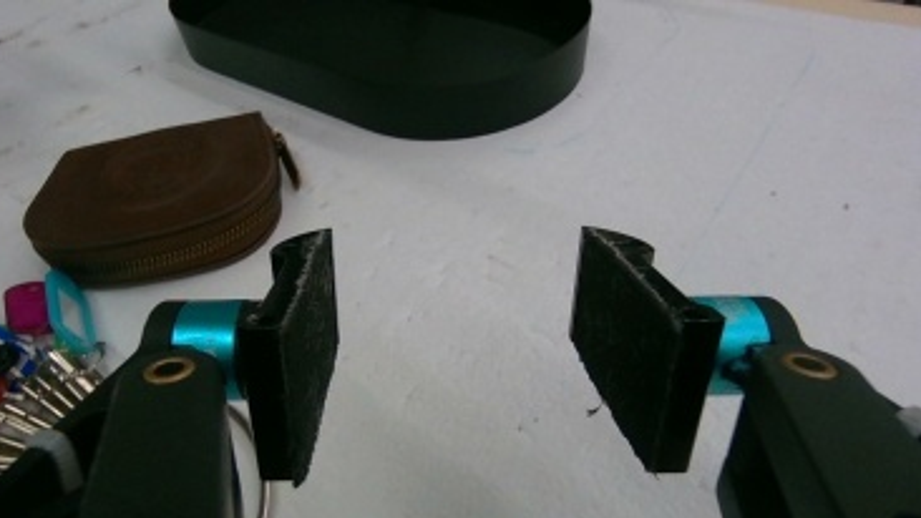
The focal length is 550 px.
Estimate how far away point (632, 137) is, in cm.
26.1
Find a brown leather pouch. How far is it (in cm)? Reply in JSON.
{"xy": [154, 207], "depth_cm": 22.5}
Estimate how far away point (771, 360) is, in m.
0.074
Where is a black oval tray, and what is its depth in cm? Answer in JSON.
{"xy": [446, 69], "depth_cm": 32.1}
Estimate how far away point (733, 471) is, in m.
0.077
